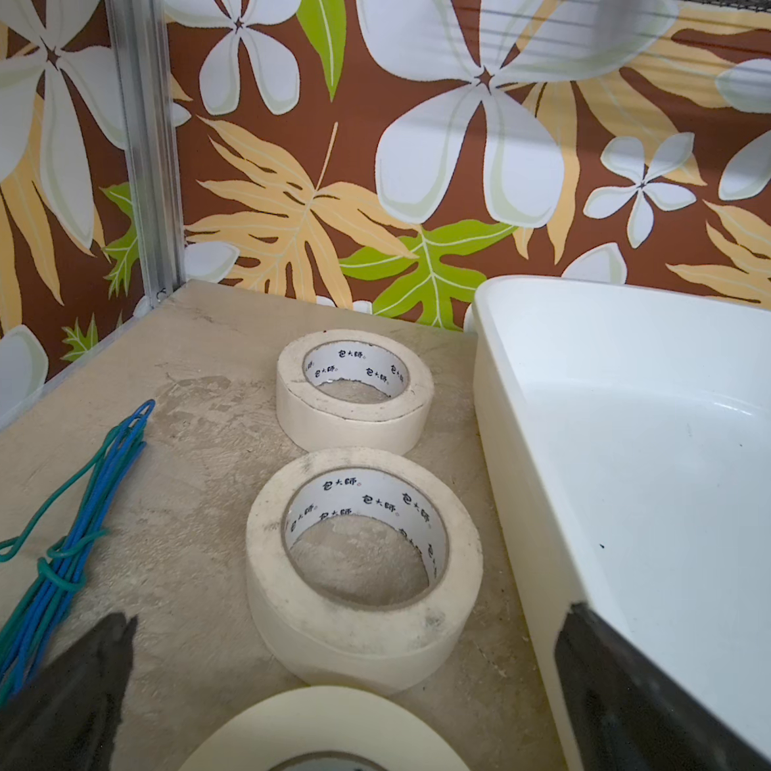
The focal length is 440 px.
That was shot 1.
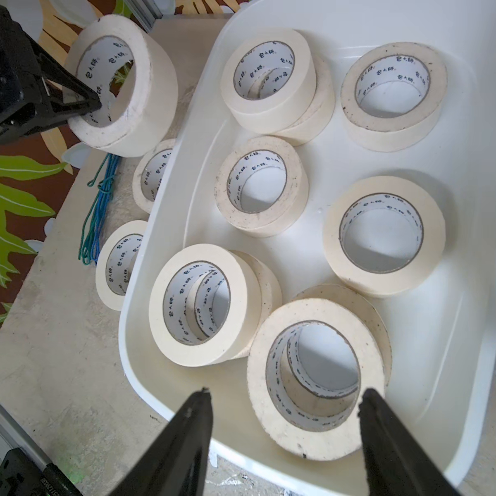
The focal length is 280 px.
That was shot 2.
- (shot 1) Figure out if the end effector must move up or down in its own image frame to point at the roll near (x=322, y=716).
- down
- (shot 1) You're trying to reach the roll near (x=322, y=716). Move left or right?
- left
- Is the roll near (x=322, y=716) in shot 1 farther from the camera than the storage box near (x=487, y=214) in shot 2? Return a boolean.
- false
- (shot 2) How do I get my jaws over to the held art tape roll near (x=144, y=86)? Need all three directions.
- left 12.8 centimeters, up 9.7 centimeters, forward 22.7 centimeters
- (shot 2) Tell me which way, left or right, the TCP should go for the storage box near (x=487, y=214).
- right
